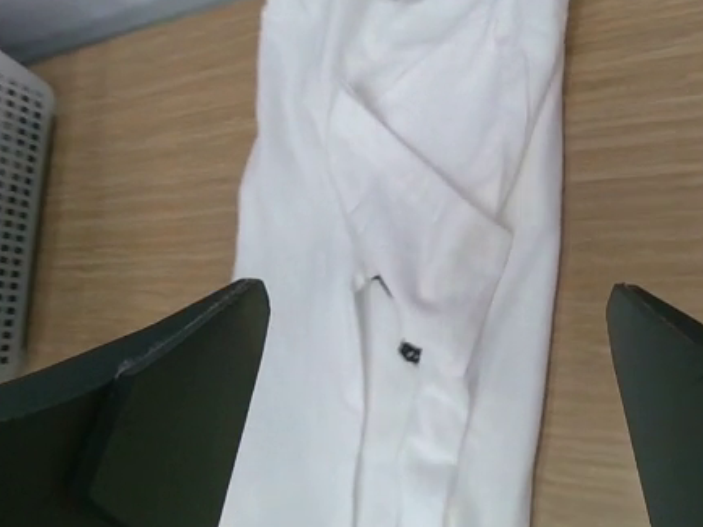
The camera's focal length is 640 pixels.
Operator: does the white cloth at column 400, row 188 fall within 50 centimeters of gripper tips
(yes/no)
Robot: yes
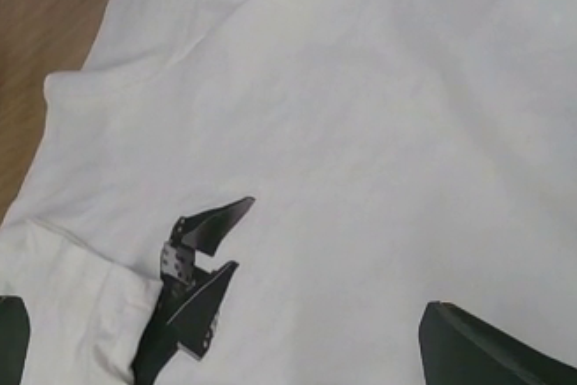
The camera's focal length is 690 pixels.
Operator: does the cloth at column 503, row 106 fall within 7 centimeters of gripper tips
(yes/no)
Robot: no
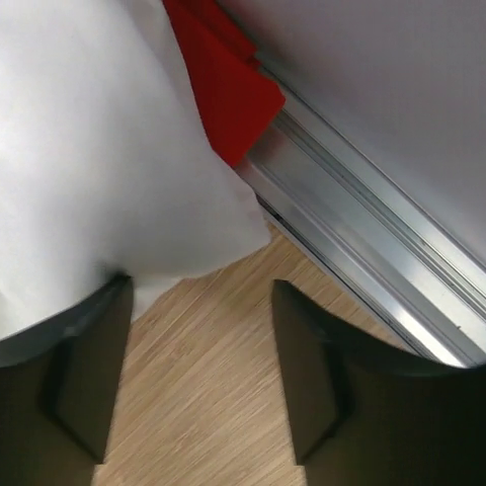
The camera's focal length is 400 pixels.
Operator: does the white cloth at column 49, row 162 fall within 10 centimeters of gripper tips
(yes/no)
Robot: yes
